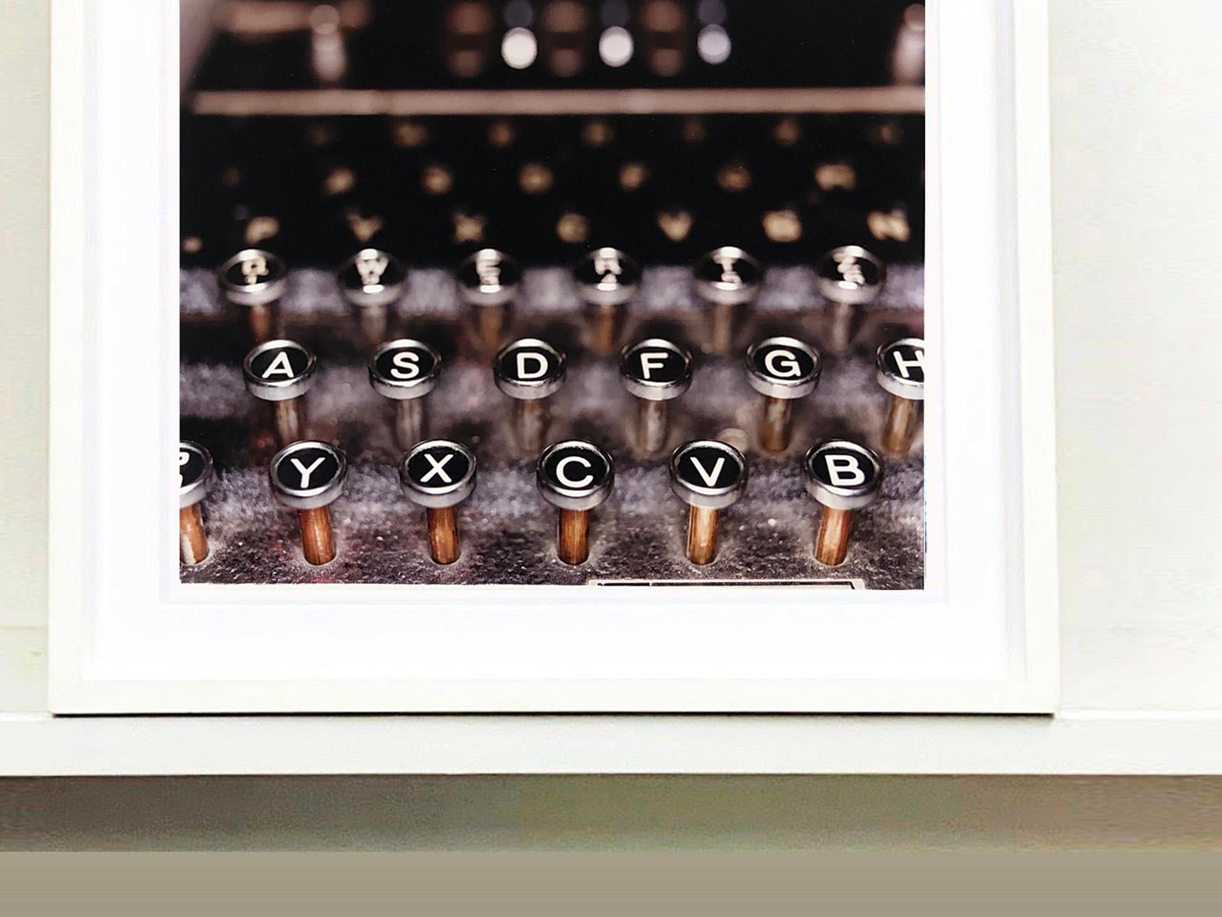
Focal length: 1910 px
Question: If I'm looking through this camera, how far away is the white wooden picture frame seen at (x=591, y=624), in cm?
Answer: 96

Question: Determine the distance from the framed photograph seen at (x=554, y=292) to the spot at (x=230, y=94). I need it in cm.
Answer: 19

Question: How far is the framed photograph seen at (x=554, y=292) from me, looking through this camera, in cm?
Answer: 99

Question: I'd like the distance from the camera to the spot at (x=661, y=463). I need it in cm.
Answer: 99

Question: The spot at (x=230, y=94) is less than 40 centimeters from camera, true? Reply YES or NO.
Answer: NO

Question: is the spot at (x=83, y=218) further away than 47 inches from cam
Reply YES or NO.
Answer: NO

